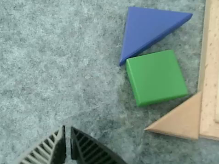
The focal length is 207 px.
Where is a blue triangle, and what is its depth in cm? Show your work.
Position in the image: (147, 28)
Endpoints: (135, 7), (157, 41)
Size in the image = sqrt((157 - 135)^2 + (41 - 7)^2) = 40 px
Actual size ≈ 3.2 cm
Distance from the camera = focal length * actual size / size in the image = 207 * 3.2 / 40 = 16.6 cm
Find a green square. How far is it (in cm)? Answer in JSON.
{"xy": [157, 77], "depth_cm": 14.6}
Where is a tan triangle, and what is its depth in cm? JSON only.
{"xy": [180, 121], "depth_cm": 13.9}
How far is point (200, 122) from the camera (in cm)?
13.9
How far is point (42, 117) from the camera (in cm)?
15.4
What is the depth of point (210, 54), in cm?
14.9
